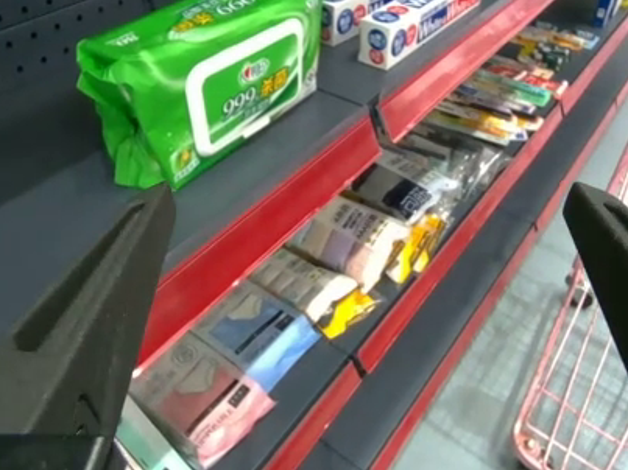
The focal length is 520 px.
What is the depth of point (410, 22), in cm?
49.9
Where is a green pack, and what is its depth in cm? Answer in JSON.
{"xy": [198, 72], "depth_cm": 33.2}
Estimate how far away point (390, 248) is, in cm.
81.6
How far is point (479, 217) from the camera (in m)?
0.970
